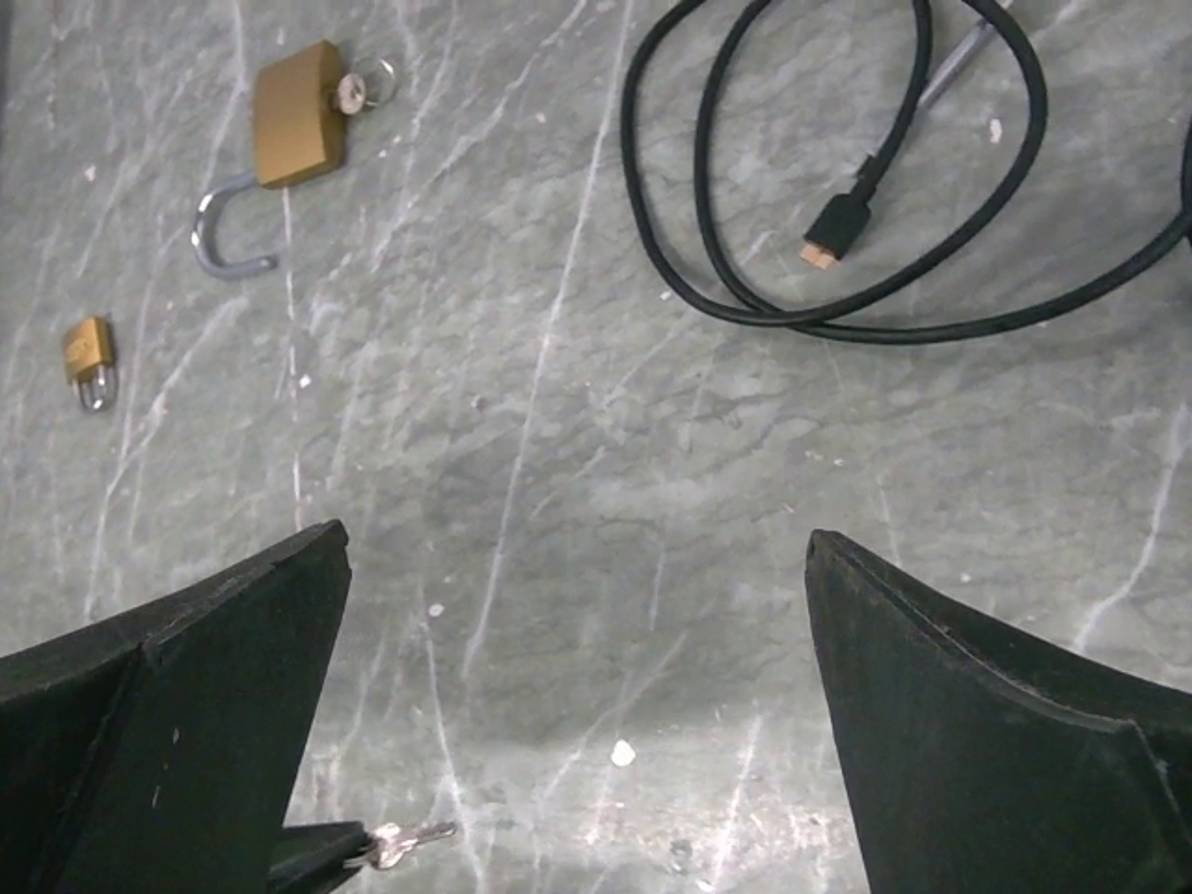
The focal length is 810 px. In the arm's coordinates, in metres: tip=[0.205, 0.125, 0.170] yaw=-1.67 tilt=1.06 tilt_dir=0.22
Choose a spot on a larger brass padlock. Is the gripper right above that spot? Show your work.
Larger brass padlock: at (311, 94)
Spot straight below the gripper: (810, 537)
Error right in the picture ≈ -0.241 m
Error up in the picture ≈ 0.222 m
Picture right, in the arm's axes = (cos(yaw), sin(yaw)) = (cos(-1.67), sin(-1.67)) = (-0.099, -0.995)
Picture up, in the arm's axes = (-sin(yaw), cos(yaw)) = (0.995, -0.099)
Move = error right · picture right + error up · picture up = -0.241 · (-0.099, -0.995) + 0.222 · (0.995, -0.099) = (0.245, 0.218) m
Goal = tip + move = (0.205, 0.125) + (0.245, 0.218) = (0.450, 0.343) m
Length of the move = √(0.245² + 0.218²) = 0.328 m
Lined up (within 0.02 m)? 0.328 ≥ 0.02, so no
